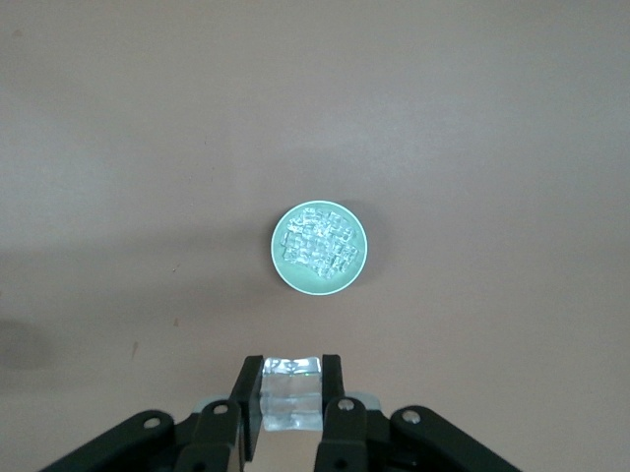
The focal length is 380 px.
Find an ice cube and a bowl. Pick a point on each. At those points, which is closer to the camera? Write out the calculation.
Ice cube: pixel (291, 394), depth ≈ 13.7 cm
Bowl: pixel (285, 268), depth ≈ 55.6 cm
Comparison: 13.7 < 55.6
Closer: ice cube
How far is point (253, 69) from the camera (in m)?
0.549
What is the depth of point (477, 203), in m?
0.578
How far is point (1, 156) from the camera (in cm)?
56.7
